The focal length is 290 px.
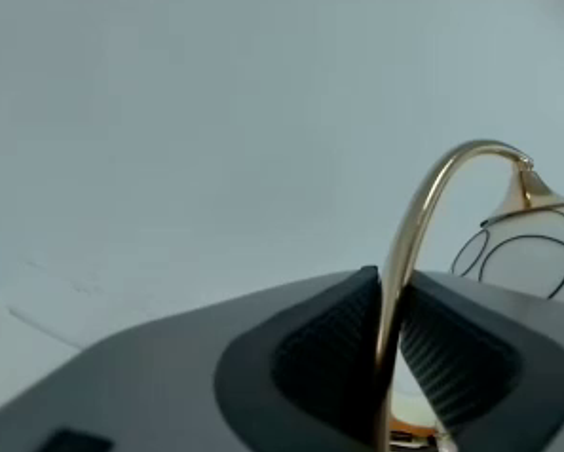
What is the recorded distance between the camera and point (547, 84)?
633 millimetres

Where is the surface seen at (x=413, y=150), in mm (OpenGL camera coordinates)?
(303, 166, -611)

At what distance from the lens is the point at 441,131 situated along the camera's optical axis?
61.2 cm

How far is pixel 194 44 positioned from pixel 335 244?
51.0 centimetres

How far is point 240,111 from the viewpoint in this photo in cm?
56.3

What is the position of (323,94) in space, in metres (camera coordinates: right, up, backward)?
(0.079, 0.279, -0.571)

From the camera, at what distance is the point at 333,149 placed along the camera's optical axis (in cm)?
59.2

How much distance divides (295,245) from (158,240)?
26.4 centimetres

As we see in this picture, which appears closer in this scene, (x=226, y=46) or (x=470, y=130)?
(x=226, y=46)

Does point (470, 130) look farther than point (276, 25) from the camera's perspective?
Yes

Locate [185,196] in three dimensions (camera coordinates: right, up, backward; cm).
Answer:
(-18.7, 5.0, -58.0)

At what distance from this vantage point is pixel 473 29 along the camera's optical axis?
577 millimetres

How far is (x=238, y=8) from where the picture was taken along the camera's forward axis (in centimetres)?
52.4

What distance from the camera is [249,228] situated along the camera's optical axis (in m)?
0.60

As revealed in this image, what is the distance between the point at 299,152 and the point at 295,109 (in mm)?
93

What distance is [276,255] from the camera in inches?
24.16

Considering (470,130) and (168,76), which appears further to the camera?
(470,130)

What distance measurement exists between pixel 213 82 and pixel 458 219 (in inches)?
25.86

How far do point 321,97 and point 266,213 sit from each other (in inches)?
10.59

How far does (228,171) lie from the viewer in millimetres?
580

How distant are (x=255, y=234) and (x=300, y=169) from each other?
0.515ft
